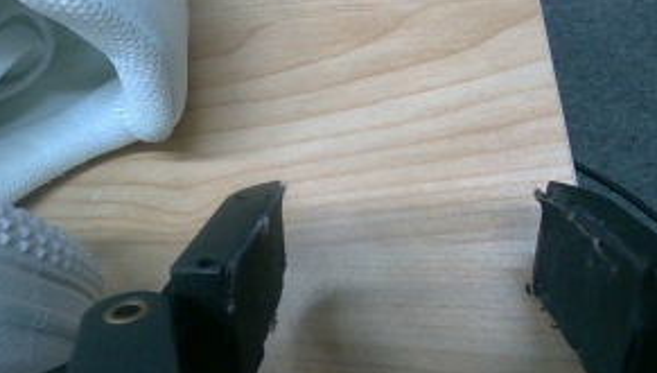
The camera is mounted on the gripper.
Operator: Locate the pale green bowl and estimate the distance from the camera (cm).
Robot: This image doesn't seem to have a pale green bowl in it.
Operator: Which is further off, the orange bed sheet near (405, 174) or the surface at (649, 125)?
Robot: I don't see an orange bed sheet.
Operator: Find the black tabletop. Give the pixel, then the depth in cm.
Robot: I can't answer that: there isn't a black tabletop in the photo.
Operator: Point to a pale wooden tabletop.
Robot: (393, 98)
